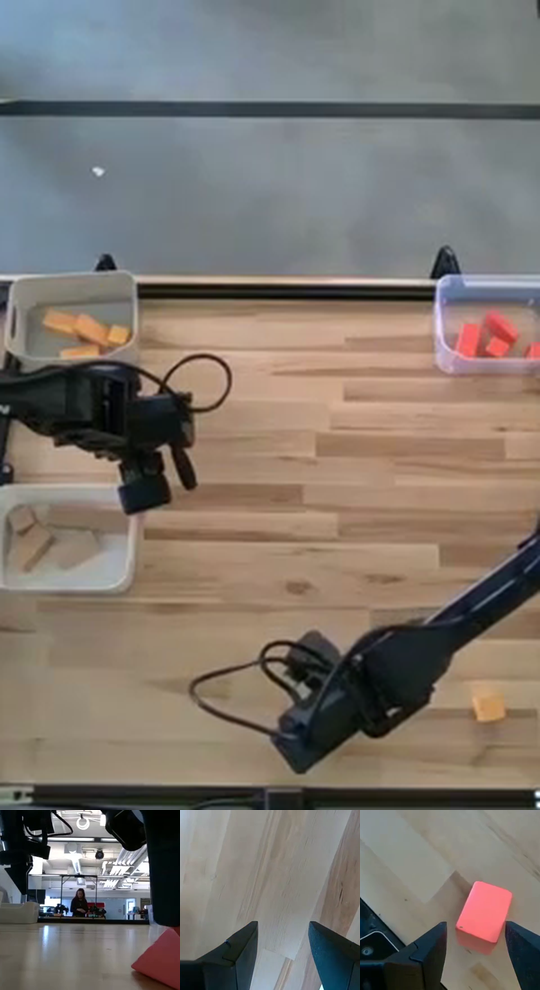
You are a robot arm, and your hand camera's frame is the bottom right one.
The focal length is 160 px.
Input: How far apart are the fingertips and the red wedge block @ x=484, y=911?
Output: 12 millimetres
